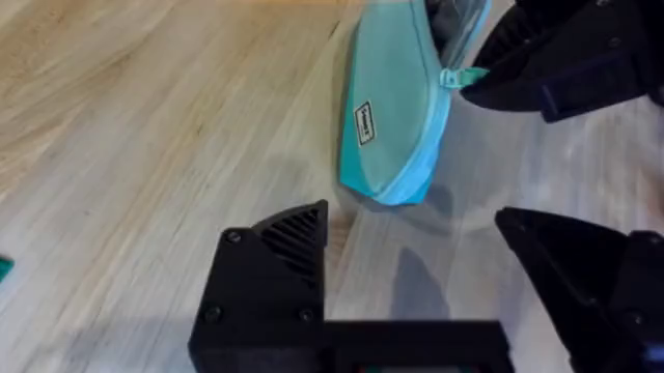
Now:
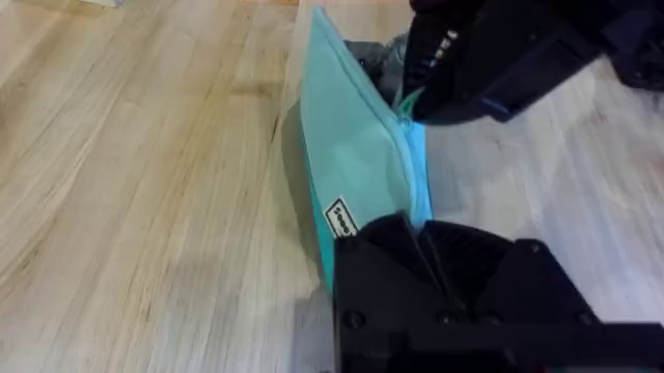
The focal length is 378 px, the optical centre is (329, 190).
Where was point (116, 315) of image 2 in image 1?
[175, 121]
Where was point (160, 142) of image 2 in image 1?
[238, 9]
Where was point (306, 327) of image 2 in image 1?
[313, 181]
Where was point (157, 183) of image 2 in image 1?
[228, 40]
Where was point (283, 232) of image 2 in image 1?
[316, 110]
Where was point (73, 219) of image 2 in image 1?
[158, 43]
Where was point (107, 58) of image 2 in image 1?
out of view
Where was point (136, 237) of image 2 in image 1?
[203, 73]
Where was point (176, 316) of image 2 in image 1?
[219, 138]
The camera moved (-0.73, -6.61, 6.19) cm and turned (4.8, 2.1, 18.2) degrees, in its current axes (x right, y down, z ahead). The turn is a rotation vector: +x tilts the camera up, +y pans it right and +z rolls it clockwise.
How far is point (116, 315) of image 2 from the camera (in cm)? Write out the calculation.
In image 1: (175, 121)
Lens distortion: small
Corrected for the turn = (175, 121) rotated by (-4.8, -2.1, -18.2) degrees = (151, 206)
Parallax in y = 206 - 315 = -109 px
Pixels from centre = 206 - 190 = 16 px
Depth = (focal length · move down - pixels from centre · move ahead) / parallax = (378 · (-6.61) - 16 · 6.19) / (-109) = (-2498.58 - 99.04) / (-109) = -2597.62 / (-109) = 23.8 cm
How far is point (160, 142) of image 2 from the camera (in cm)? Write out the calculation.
In image 1: (238, 9)
Lens distortion: small
Corrected for the turn = (238, 9) rotated by (-4.8, -2.1, -18.2) degrees = (180, 82)
Parallax in y = 82 - 142 = -60 px
Pixels from centre = 82 - 190 = -108 px
Depth = (focal length · move down - pixels from centre · move ahead) / parallax = (378 · (-6.61) - (-108) · 6.19) / (-60) = (-2498.58 - (-668.52)) / (-60) = -1830.06 / (-60) = 30.5 cm
